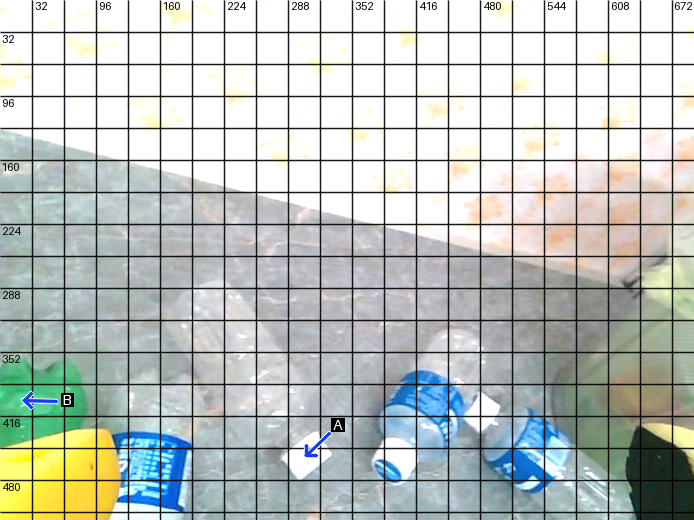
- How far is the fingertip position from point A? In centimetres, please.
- 29.9 cm.
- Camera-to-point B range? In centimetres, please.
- 30.6 cm.
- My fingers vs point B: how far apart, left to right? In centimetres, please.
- Left 20.4 cm.
